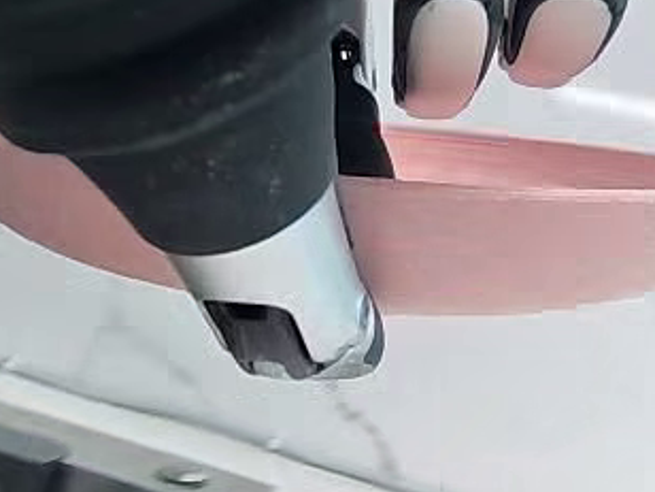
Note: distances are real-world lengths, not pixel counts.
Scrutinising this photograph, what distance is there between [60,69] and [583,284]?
81mm

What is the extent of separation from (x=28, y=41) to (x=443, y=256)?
0.062 m

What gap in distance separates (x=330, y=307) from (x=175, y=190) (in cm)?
3.1

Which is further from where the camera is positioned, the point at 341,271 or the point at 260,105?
the point at 341,271

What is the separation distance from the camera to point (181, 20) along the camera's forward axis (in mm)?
50

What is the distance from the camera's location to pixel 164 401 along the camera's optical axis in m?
0.480

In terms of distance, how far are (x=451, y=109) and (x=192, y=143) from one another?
9.3 centimetres

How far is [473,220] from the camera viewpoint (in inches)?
3.59

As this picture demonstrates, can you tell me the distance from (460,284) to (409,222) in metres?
0.014

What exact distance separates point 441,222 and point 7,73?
2.27 inches

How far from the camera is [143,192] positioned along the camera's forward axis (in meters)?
0.063

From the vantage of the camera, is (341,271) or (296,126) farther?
(341,271)

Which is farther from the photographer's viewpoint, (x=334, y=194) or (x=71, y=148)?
(x=334, y=194)

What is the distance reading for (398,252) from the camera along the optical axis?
94 millimetres

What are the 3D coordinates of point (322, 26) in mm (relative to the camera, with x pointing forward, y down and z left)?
(54, -18, 0)

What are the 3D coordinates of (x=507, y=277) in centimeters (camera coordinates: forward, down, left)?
(9.7, 0.5, -2.7)

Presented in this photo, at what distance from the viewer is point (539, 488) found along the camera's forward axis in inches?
17.27

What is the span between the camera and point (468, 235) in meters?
0.092

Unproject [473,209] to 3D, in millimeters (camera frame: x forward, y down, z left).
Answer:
(90, -5, -21)

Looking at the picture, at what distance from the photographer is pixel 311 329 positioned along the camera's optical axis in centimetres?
8.7

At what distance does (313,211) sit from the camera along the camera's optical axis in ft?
0.238
